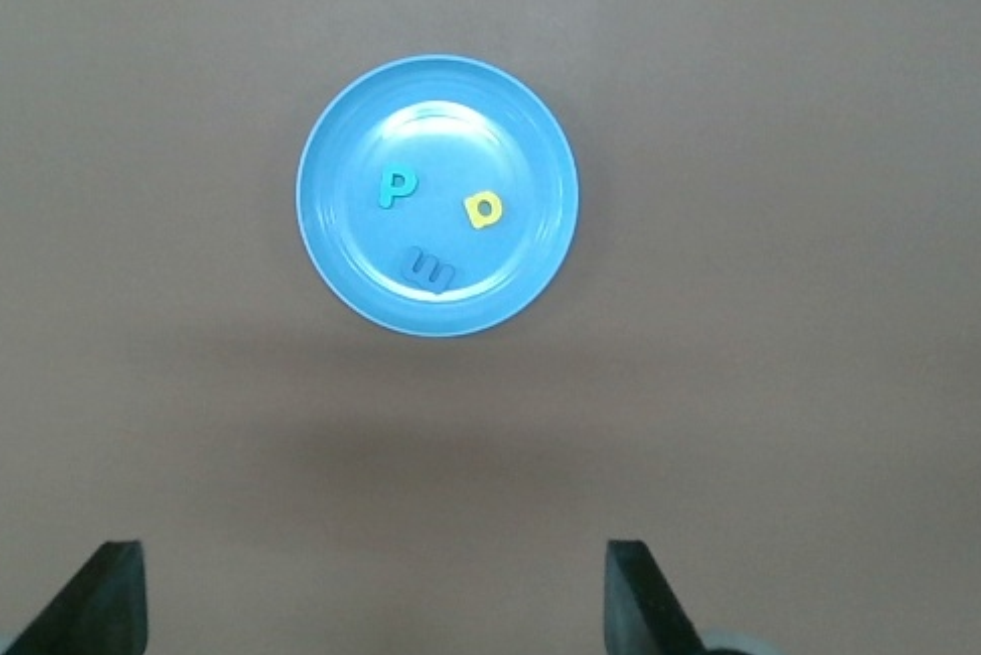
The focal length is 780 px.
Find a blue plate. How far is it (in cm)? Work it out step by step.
Pixel: (359, 277)
Edges: (337, 95), (536, 295)
Size in the image = sqrt((536 - 337)**2 + (295 - 95)**2) = 282 px
True size ~ 19.7 cm
Depth = focal length * true size / size in the image = 780 * 19.7 / 282 = 54.5 cm
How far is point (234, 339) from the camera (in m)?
0.588
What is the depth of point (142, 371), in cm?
59.3
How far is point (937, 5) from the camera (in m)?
0.542
